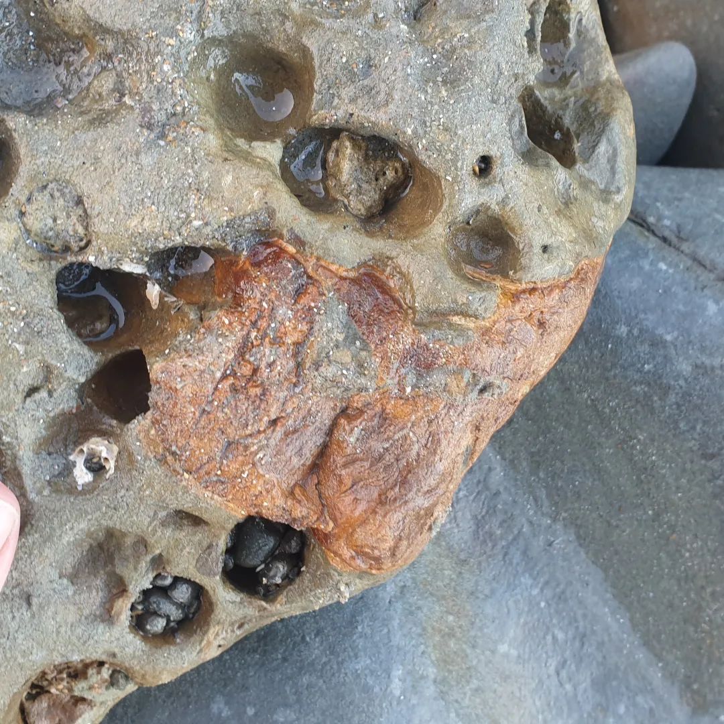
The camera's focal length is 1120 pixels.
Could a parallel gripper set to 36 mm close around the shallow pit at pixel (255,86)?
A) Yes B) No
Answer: A
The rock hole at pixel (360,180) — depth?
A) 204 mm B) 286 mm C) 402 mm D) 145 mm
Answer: A
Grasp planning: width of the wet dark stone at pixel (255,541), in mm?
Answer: 9 mm
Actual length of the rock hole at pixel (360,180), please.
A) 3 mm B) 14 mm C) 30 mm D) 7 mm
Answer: C
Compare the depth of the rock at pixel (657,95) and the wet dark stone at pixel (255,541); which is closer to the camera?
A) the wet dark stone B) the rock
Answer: A
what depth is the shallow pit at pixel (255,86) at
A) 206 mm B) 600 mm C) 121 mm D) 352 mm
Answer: A
